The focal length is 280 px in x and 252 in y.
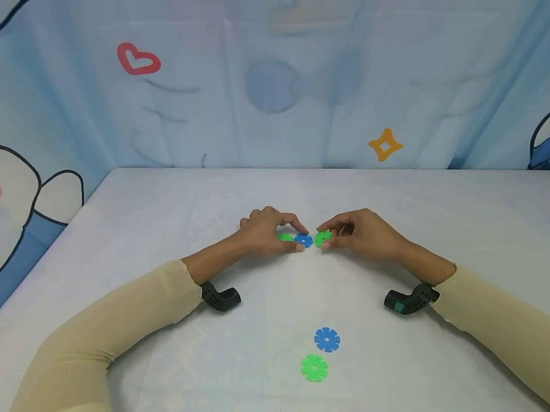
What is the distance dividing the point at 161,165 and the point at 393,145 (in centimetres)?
52.2

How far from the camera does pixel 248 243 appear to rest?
41.3 cm

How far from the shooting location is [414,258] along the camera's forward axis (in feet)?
1.249

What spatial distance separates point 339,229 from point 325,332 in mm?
186

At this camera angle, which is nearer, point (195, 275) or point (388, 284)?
point (195, 275)

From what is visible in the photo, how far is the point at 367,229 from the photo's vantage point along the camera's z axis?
0.427 meters

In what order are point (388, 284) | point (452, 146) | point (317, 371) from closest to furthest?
point (317, 371)
point (388, 284)
point (452, 146)

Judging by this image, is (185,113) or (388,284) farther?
(185,113)

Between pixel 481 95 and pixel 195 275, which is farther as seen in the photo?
pixel 481 95

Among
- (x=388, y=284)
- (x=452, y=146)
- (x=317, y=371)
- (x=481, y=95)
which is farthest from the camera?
(x=452, y=146)

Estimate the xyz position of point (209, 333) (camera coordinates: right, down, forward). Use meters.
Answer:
(-0.090, 0.196, 0.384)

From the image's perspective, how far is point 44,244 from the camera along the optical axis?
48.6 centimetres

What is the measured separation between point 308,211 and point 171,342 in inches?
13.14

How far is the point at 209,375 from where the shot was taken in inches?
13.66

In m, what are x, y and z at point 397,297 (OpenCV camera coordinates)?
(0.164, 0.138, 0.386)

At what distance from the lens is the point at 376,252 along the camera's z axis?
1.339 ft

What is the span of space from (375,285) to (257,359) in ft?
0.677

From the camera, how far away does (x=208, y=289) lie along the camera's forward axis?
386mm

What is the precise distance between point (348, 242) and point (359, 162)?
27.4 centimetres

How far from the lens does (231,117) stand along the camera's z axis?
1.826 ft

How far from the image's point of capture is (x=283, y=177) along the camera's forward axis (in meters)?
0.635

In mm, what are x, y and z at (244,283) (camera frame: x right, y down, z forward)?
(-49, 137, 442)

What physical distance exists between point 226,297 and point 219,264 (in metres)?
0.053
